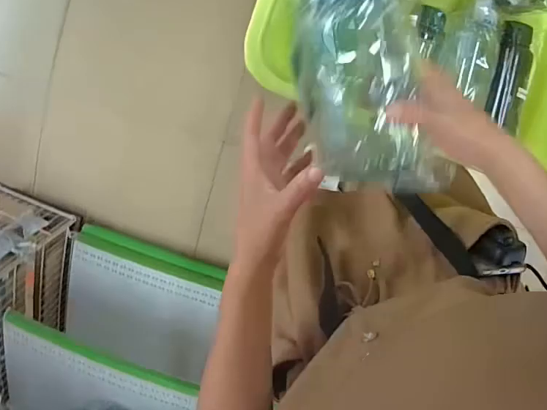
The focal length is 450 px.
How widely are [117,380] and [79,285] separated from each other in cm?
43.5

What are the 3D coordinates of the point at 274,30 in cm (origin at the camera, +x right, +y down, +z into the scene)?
(0.0, -19.7, 48.4)

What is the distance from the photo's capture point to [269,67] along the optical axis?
0.492 metres

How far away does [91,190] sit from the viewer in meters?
1.309

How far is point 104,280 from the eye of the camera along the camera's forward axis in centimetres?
123.2

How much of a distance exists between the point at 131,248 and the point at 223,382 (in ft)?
3.218

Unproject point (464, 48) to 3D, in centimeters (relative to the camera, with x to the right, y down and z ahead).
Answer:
(33.1, -26.5, 69.2)

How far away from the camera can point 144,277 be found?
123.4 centimetres

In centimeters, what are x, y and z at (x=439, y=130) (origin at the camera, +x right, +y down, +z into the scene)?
(13.4, -5.9, 34.4)

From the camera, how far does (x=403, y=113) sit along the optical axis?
1.110 feet

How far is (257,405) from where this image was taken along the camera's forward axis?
391 millimetres

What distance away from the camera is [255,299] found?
0.389 meters

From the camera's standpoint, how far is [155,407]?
910 millimetres

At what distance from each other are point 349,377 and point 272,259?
0.129m

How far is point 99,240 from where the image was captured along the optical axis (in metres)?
1.233
